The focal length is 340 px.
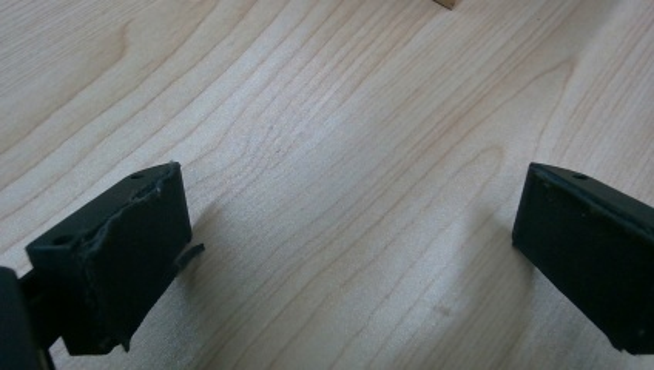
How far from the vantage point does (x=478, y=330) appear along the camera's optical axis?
0.281 ft

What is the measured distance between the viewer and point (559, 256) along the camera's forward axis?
72 millimetres

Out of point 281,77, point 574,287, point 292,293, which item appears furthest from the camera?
point 281,77

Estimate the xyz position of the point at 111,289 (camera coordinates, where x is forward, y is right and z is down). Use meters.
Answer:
(0.059, -0.038, 0.019)

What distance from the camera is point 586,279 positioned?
0.07 meters

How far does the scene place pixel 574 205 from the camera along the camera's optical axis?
6.7 cm

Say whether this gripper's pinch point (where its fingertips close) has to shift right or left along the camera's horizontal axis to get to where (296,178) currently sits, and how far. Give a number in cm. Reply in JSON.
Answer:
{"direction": "left", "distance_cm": 1.9}

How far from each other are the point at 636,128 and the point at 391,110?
81mm

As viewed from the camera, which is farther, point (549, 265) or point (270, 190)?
point (270, 190)

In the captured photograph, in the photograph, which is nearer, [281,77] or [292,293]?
[292,293]

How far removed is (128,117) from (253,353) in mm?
84

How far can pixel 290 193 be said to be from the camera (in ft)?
0.33

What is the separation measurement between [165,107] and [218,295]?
6.4 cm

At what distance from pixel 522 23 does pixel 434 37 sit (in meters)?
0.04

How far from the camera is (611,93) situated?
115mm

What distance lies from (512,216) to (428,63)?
0.195 feet

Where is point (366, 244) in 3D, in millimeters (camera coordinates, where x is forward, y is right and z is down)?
(94, 12, 17)

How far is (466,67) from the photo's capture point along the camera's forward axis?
11.8 centimetres

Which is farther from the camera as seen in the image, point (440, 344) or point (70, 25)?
point (70, 25)

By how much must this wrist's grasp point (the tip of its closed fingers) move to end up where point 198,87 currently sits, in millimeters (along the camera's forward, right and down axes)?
(2, -54, -40)

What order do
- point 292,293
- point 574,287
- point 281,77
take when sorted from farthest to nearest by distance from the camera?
point 281,77 → point 292,293 → point 574,287

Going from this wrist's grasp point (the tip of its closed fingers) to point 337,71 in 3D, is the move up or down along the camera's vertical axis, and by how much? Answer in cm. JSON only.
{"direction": "up", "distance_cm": 4.6}

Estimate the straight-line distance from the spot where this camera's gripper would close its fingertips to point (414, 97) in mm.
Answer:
41

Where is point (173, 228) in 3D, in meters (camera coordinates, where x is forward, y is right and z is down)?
(0.079, -0.036, 0.011)

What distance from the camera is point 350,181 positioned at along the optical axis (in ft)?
0.33

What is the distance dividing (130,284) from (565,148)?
0.13 meters

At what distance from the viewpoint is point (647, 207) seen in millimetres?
62
